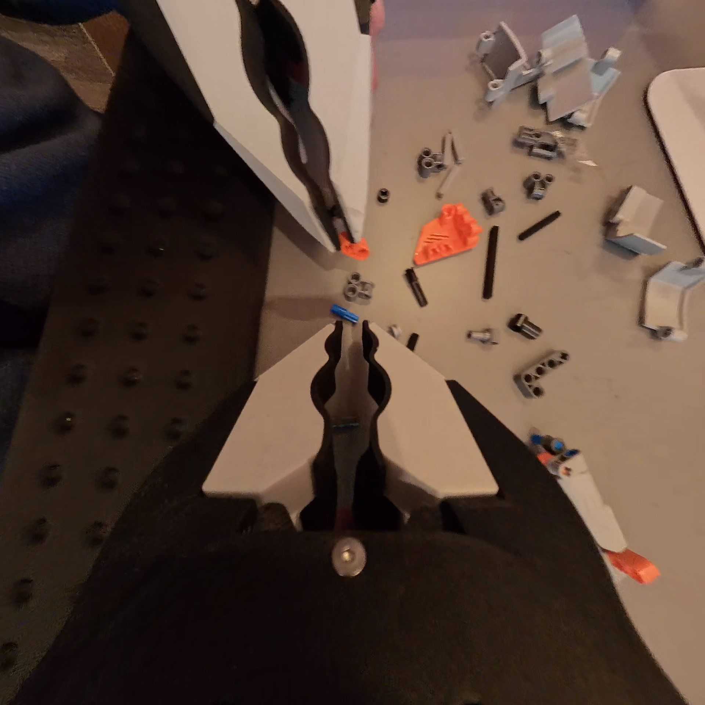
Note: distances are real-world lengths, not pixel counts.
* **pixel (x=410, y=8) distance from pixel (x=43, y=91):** 24.5 cm
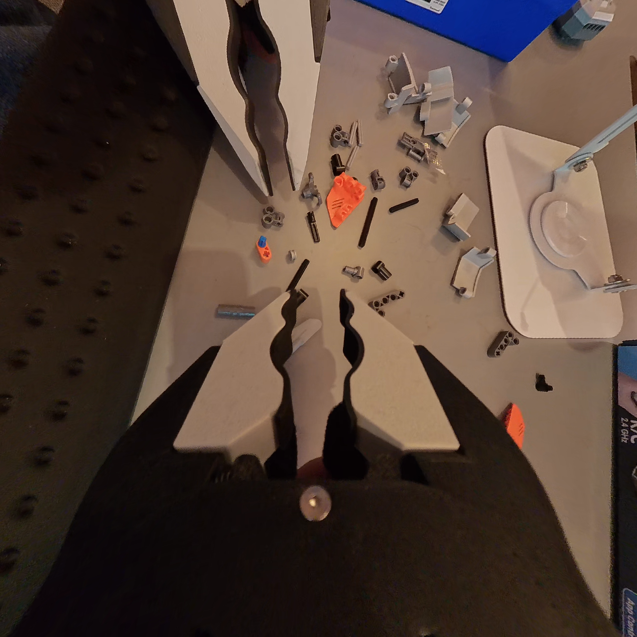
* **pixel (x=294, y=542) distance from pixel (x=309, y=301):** 16.6 cm
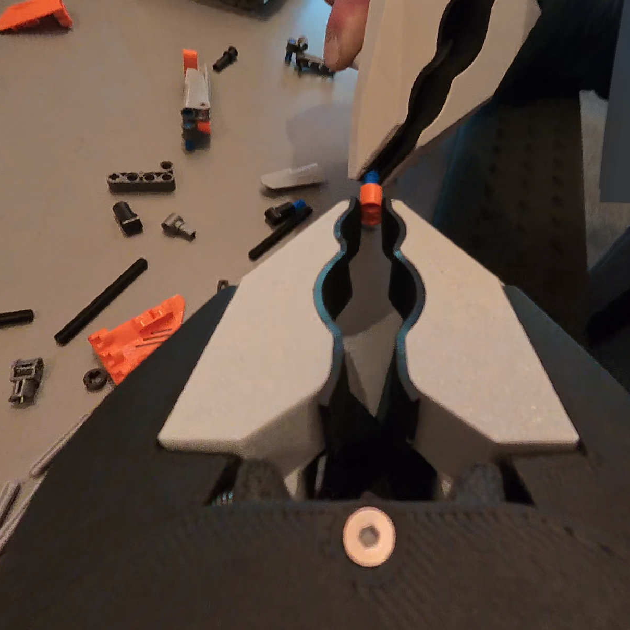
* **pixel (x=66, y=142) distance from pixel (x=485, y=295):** 24.3 cm
